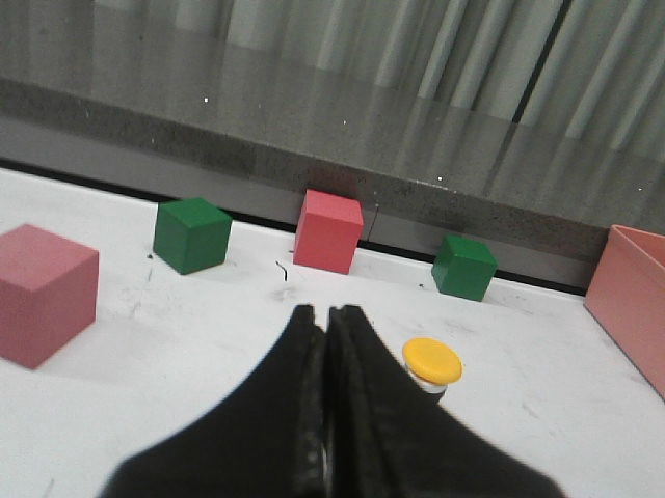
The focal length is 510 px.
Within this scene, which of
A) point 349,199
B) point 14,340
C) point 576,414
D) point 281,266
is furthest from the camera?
point 349,199

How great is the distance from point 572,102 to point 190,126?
0.965 m

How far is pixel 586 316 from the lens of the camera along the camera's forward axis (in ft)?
1.934

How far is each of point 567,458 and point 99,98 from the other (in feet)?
1.753

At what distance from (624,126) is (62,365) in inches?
49.36

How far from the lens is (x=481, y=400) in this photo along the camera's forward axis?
410mm

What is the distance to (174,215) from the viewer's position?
0.449 metres

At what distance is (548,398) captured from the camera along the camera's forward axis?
0.434 meters

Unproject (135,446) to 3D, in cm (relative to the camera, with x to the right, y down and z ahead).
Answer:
(-11.3, 12.6, 29.3)

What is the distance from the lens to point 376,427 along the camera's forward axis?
7.1 cm

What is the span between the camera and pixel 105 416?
1.002 ft

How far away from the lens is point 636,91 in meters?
1.169

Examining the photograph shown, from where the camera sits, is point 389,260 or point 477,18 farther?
point 477,18

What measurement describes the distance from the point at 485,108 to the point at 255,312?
933 mm

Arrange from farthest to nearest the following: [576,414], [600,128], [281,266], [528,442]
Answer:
[600,128] → [281,266] → [576,414] → [528,442]

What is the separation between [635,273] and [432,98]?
726 mm

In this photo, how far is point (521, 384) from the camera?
0.443 m

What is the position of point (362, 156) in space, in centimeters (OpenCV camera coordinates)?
(3.4, -8.2, 59.8)

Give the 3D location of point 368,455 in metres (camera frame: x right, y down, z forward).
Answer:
(0.005, 0.031, 0.068)

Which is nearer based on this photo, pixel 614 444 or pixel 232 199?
pixel 614 444

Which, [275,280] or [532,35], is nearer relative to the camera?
[275,280]

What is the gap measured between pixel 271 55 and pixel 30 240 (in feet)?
2.788

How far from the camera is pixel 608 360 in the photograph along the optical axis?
1.687 ft
